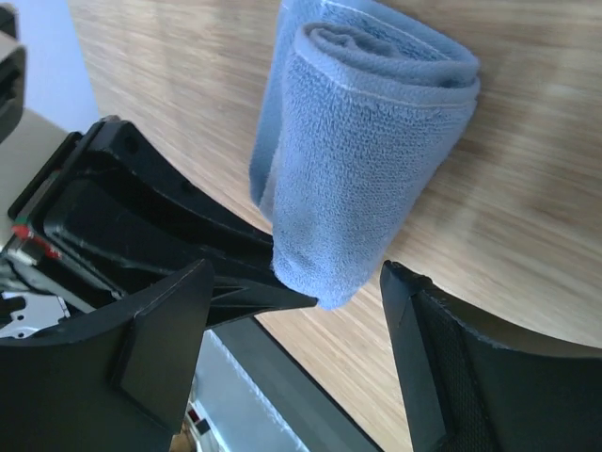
### Need to know if point 565,304 is further from the camera than point 373,330. Write 1 for yes and 0 for no.
0

### From where this photo was taken, how far away is point 372,38 in cm?
12.2

### What's the distance from my viewpoint to point 230,333 in cm?
44.5

### Now find how far point 296,220 is from point 230,333. [cm]
33.6

### What's the range from the camera to point 63,95 in cm?
59.9

### Depth of point 296,220 from the viewer in cm?
14.8

### Check whether the distance from the camera to point 245,279 is below 23 centimeters. Write 1 for yes and 0 for no.
1

### Work out how far point 63,95 is from point 373,330. [cm]
63.9

